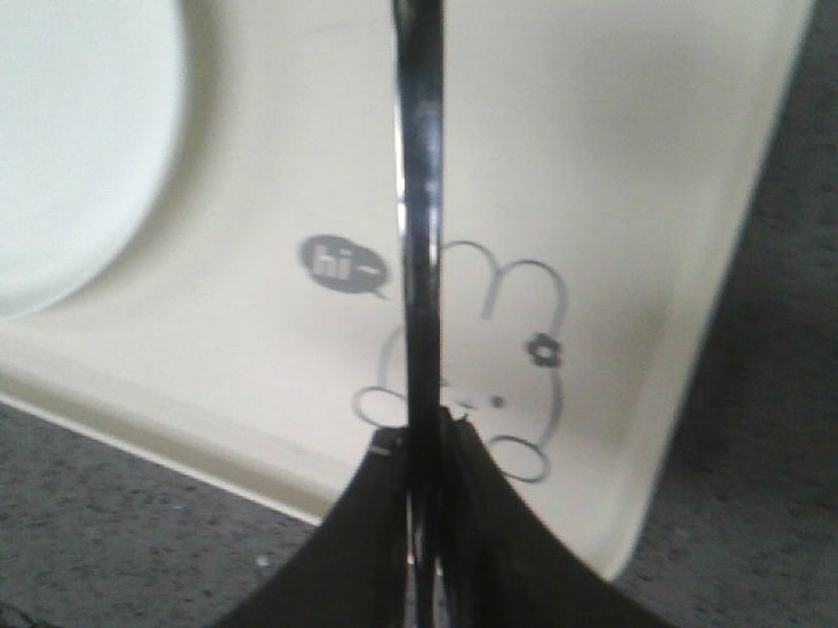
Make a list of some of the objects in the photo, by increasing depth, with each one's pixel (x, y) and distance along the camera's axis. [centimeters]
cream rectangular tray: [604, 158]; 20.6 cm
white round plate: [92, 93]; 22.4 cm

